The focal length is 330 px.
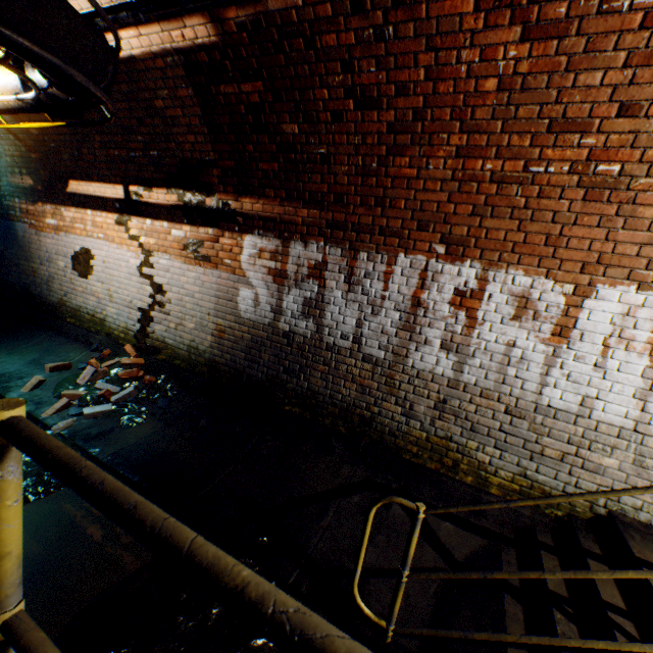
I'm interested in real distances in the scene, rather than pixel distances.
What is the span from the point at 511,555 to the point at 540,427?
1.13 m

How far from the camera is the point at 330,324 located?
3.85 meters

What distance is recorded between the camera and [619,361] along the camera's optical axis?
2715 mm

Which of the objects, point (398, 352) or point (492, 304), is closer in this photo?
point (492, 304)

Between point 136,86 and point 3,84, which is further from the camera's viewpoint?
point 136,86

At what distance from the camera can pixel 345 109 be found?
3000 mm

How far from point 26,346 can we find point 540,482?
8.00m

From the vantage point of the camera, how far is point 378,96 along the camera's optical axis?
2809 millimetres

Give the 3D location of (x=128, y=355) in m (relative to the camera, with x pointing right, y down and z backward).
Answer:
(-3.16, 0.46, -5.19)

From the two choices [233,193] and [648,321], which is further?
[233,193]

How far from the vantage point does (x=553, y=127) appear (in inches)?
95.5

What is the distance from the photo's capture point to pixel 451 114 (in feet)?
8.73

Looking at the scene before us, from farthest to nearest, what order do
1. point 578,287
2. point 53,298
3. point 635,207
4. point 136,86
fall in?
point 53,298
point 136,86
point 578,287
point 635,207

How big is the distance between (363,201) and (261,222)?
1360 millimetres

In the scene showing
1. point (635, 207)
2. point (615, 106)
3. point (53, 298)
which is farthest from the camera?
point (53, 298)

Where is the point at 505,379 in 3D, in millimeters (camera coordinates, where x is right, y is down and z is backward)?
(1703, 500, -3105)

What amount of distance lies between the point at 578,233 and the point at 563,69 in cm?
117

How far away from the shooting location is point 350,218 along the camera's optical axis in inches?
138

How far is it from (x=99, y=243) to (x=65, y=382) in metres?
2.38

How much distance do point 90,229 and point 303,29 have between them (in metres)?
4.96

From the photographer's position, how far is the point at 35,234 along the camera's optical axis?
6.45 m

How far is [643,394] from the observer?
8.77ft

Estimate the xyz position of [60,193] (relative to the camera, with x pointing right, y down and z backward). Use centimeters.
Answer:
(-474, -238, -583)
